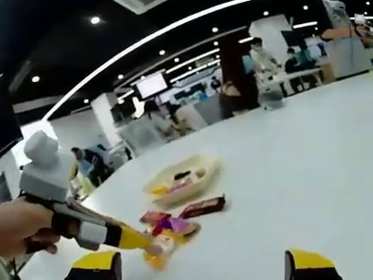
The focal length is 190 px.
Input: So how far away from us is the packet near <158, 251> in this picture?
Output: It's 23.8 cm away.
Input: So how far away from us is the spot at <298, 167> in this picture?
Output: It's 32.1 cm away.
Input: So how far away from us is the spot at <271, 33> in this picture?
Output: It's 456.2 cm away.
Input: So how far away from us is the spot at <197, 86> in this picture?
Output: It's 508.1 cm away.
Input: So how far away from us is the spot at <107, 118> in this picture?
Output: It's 526.4 cm away.
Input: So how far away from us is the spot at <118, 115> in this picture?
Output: It's 398.2 cm away.
